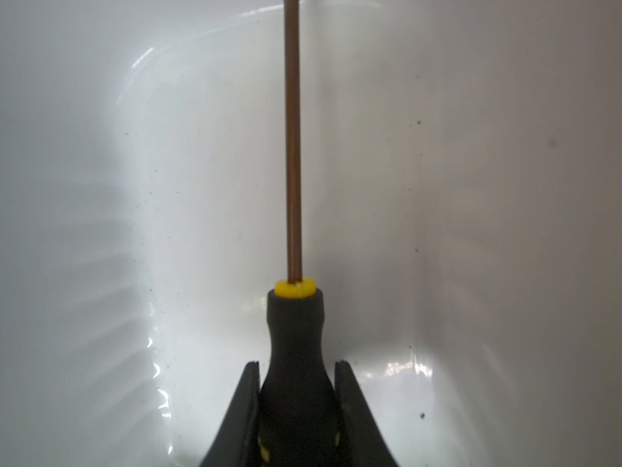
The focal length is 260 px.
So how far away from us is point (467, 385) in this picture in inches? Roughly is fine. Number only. 4
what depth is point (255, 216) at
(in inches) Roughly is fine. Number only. 4
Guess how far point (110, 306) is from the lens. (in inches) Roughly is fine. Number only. 4
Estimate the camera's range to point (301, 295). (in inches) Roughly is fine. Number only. 3
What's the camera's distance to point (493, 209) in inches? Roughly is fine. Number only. 4
